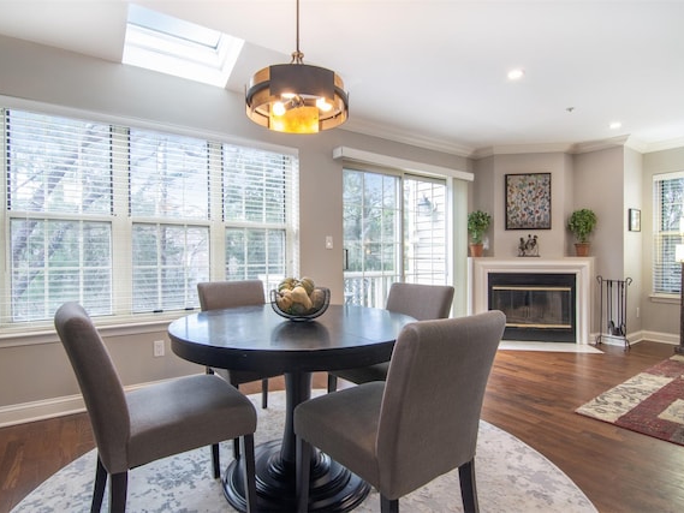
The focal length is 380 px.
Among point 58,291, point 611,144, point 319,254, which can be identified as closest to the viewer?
point 58,291

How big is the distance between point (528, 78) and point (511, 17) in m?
0.94

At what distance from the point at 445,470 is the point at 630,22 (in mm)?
2707

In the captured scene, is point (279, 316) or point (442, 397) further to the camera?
point (279, 316)

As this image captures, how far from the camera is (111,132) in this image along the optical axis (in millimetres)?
2661

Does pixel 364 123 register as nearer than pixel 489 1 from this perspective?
No

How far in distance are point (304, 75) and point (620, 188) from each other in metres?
4.55

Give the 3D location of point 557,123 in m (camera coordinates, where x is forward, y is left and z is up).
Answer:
(4.02, -2.26, 1.40)

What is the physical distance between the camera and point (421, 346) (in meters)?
1.04

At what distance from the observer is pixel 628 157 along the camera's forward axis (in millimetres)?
4590

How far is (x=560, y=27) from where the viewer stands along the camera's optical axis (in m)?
2.31

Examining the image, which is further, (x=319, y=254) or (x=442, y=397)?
(x=319, y=254)

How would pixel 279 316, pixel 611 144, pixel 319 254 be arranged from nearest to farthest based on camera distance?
pixel 279 316 → pixel 319 254 → pixel 611 144

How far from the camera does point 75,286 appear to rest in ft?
8.36

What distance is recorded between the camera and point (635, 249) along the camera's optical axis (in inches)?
186

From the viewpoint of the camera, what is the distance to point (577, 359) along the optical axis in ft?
12.8

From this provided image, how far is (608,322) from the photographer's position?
4.62 m

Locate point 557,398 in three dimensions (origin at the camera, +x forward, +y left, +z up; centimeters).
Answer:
(286, -160, -106)

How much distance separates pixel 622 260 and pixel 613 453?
3.19m

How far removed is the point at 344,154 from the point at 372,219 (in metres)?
0.84

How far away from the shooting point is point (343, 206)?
385cm

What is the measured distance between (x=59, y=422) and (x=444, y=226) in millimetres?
4286

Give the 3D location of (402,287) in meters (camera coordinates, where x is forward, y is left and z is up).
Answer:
(2.53, -0.40, -0.21)
